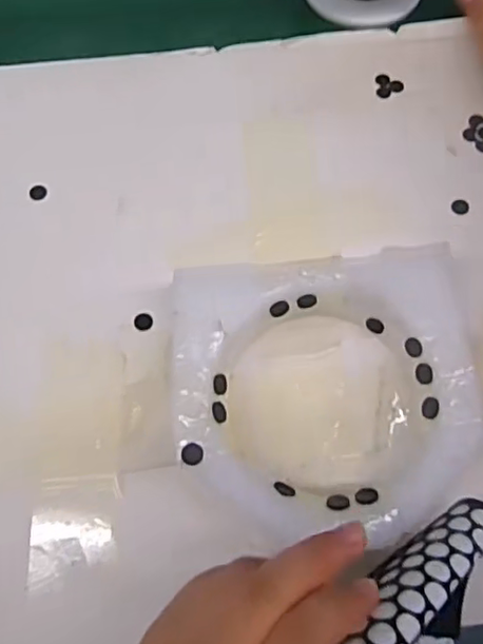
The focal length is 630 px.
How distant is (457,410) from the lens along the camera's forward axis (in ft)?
0.990

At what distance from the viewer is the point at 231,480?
30.1 cm

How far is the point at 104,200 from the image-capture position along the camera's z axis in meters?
0.380

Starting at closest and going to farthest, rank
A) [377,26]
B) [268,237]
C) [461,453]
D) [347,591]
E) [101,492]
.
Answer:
[347,591] → [461,453] → [101,492] → [268,237] → [377,26]

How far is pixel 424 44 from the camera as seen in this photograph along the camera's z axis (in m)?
0.400

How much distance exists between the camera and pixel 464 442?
0.299 meters

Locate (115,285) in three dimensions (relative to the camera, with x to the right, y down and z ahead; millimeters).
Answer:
(-73, -22, 366)

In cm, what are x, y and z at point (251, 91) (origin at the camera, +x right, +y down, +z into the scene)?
(0.7, -15.1, 39.5)

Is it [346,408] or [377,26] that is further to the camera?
[377,26]

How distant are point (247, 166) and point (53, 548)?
0.234 m

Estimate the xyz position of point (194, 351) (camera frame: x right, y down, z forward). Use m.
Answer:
(-0.023, 0.013, 0.313)

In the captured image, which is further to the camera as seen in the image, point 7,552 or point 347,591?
point 7,552

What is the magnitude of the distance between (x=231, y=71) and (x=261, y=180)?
84 mm

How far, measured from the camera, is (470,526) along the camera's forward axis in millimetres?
278

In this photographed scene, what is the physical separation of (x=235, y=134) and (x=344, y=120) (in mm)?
70

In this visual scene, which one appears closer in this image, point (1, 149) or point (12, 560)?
point (12, 560)

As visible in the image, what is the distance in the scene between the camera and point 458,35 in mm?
398

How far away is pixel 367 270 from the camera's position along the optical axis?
325 mm

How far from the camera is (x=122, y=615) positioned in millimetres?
314

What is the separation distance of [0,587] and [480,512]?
0.736ft

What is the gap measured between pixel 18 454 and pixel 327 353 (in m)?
0.171

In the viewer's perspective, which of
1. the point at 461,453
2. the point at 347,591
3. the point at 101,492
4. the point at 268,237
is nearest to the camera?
the point at 347,591

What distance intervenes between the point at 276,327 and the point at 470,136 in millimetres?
177
